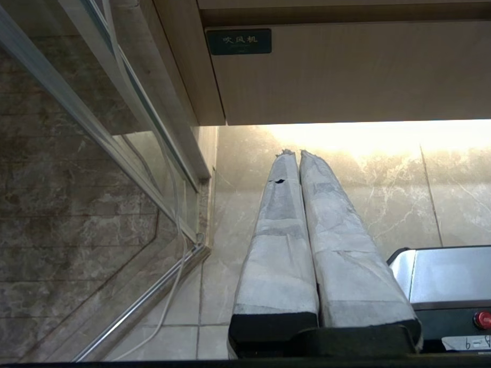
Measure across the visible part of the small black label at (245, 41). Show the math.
Real size ≈ 9.3 cm
Opposite edges: (207, 43), (270, 40)
Size in the image = √((270 − 207)² + (43 − 40)²) = 63 px
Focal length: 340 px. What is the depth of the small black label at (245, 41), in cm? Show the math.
Distance from the camera = focal length × real size ÷ size in the image = 340 × 9.3 ÷ 63 = 50.2 cm
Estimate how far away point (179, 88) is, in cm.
55.8
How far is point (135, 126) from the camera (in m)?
0.447
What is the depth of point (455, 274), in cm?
53.4
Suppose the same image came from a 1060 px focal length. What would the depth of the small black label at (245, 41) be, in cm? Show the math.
Distance from the camera = focal length × real size ÷ size in the image = 1060 × 9.3 ÷ 63 = 156.5 cm
